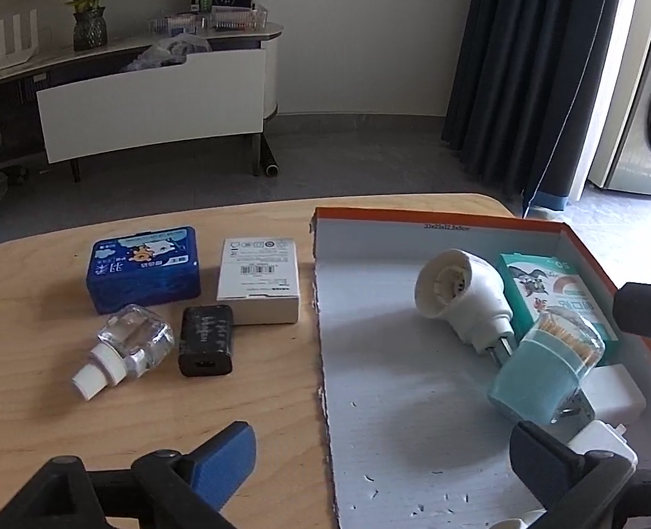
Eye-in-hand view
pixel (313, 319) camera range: 0.32 m
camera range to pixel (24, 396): 0.25 m
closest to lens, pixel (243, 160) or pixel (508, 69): pixel (508, 69)
